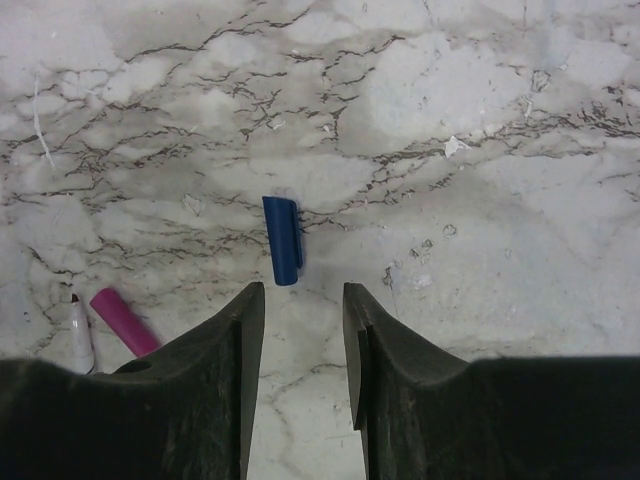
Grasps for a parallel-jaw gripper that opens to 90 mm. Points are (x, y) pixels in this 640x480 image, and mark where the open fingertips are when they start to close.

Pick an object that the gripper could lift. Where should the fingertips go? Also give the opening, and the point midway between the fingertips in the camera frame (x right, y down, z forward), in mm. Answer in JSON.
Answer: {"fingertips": [[271, 182], [295, 294]], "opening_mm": 54, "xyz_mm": [-18, -1, 185]}

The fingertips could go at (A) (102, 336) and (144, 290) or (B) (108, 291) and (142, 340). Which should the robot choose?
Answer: A

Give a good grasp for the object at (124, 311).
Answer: [[101, 333], [149, 299]]

